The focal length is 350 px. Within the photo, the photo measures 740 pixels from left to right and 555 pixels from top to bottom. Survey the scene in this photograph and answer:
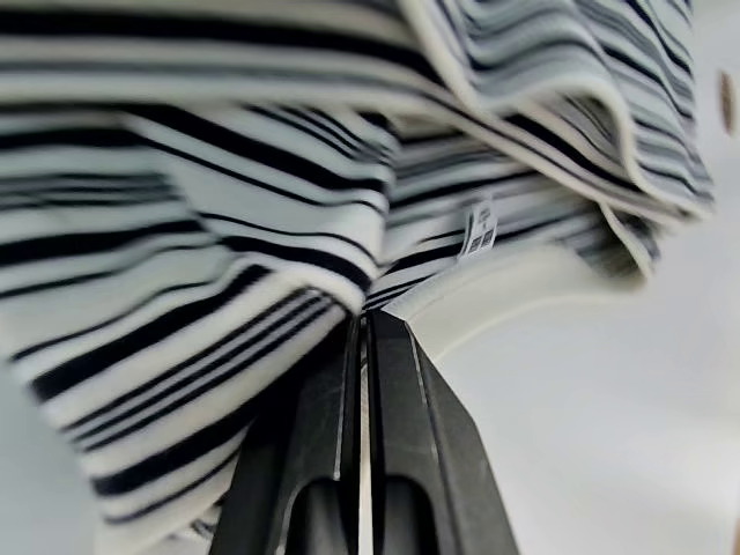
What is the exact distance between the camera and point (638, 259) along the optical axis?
15.5 cm

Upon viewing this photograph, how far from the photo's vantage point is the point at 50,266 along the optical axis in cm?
7.5

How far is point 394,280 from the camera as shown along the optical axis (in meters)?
0.10

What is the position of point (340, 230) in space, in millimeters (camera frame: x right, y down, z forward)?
(-7, -16, 86)

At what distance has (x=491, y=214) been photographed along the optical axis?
0.390ft

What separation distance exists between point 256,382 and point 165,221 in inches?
1.69

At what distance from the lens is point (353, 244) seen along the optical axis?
8.6cm

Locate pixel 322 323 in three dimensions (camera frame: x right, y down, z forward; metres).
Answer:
(-0.010, 0.006, 0.079)

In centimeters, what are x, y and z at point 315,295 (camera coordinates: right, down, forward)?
(-1.2, 0.0, 7.9)

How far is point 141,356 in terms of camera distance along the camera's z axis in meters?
0.07

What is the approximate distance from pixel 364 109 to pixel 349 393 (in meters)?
0.07

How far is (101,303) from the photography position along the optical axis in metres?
0.07

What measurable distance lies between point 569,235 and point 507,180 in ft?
0.14

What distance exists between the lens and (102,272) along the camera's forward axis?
0.08 m

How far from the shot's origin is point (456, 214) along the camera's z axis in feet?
0.37

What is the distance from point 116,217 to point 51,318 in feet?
0.08

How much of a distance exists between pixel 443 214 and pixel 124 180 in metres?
0.09

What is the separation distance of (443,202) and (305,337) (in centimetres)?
6.3
